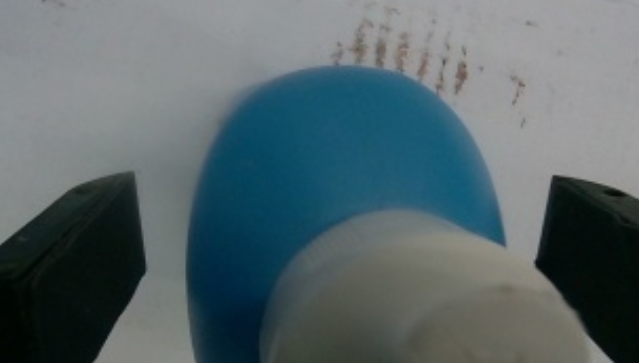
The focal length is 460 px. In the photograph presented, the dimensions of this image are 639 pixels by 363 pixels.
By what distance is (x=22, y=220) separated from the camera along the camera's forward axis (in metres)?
0.209

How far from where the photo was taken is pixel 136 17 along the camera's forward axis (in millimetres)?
205

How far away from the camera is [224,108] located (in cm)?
21.9

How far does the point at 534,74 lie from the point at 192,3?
18.1cm

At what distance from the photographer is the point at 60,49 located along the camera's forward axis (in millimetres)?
200

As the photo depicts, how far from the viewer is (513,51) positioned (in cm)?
24.4

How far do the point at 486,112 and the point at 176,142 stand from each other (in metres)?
0.161

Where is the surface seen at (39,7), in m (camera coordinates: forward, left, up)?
(0.196, 0.127, 0.079)

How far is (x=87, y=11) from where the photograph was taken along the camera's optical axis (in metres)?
0.200

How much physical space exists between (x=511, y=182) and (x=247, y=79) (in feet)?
0.501

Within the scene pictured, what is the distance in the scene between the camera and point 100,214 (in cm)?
7.9

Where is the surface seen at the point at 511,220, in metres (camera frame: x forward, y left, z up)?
(0.260, -0.106, -0.021)

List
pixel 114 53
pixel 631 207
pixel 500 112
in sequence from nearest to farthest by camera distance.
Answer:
pixel 631 207
pixel 114 53
pixel 500 112

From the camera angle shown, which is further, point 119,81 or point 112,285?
point 119,81

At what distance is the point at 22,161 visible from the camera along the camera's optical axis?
20.5cm

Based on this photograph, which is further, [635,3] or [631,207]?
[635,3]

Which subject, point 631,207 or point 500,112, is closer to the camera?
point 631,207

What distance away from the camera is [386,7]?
22.7 centimetres

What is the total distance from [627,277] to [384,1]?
0.183 metres

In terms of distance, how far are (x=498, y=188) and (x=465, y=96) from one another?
0.055m

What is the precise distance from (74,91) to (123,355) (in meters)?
0.133

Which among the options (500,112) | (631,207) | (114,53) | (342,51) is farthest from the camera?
(500,112)

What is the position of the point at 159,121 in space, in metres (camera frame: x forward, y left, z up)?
(0.214, 0.077, 0.029)
